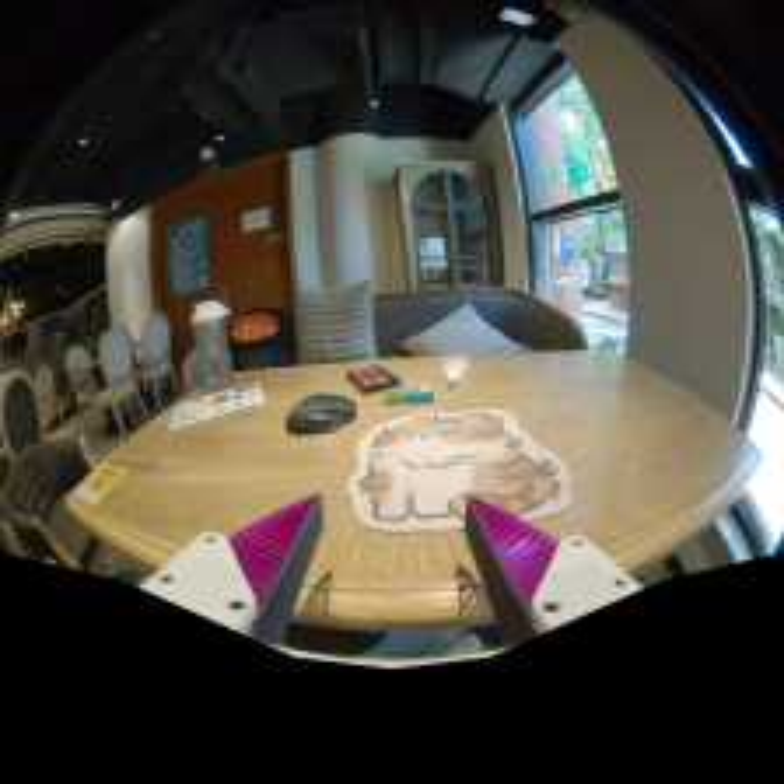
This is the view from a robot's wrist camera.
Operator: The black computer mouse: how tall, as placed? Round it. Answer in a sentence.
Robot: I'd say 3 cm.
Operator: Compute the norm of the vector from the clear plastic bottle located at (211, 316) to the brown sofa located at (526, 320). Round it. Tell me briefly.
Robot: Roughly 145 cm.
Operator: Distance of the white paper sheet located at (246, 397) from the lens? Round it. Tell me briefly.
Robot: 62 cm or so.
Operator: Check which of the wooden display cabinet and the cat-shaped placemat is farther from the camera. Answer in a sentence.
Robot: The wooden display cabinet is deeper.
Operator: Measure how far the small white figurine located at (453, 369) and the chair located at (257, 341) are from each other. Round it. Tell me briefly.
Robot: About 112 cm.
